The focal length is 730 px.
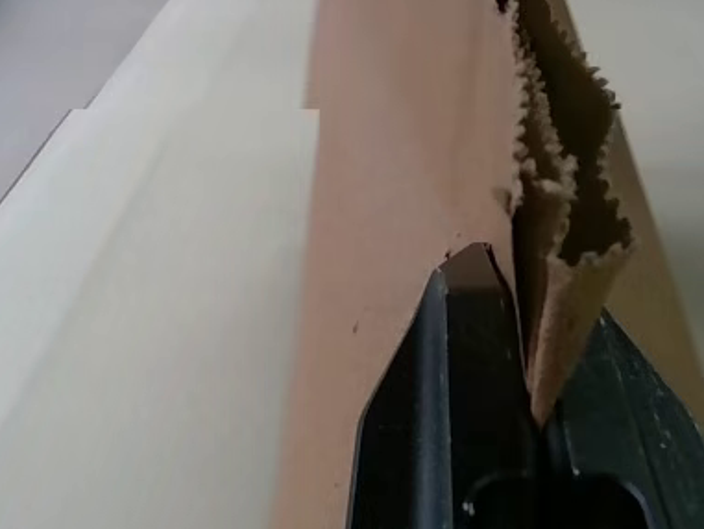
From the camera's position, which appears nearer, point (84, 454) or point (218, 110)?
point (84, 454)

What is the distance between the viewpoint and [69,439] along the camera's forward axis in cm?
22.4

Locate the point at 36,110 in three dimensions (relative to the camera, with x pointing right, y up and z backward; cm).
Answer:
(-15.6, 7.7, -38.0)

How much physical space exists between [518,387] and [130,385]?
0.192 m

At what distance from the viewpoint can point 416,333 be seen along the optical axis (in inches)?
2.82

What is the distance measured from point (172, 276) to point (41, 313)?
0.045 meters

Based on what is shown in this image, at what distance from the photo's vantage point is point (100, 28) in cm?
45.4

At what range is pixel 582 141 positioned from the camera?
0.068 meters

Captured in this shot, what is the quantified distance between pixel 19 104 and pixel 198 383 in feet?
0.747

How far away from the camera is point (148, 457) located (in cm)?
21.5

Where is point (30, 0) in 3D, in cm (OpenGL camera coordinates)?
(-20.9, 17.3, -49.7)

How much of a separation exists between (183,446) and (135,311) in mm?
63

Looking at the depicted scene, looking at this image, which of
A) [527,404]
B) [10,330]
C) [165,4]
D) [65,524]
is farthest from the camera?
[165,4]

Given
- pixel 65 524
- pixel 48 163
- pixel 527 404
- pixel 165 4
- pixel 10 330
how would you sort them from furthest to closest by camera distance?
pixel 165 4 > pixel 48 163 > pixel 10 330 > pixel 65 524 > pixel 527 404

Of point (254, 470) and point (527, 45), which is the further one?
point (254, 470)

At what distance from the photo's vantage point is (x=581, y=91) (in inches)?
2.65

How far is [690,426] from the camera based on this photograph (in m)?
0.063

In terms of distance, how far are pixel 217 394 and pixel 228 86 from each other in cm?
20.1

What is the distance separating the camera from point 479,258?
0.265 feet

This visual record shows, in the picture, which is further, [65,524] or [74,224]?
[74,224]

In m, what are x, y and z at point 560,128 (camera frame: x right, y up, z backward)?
(0.020, 0.013, -0.070)

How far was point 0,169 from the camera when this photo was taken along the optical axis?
1.117 ft

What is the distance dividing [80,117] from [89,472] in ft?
0.686
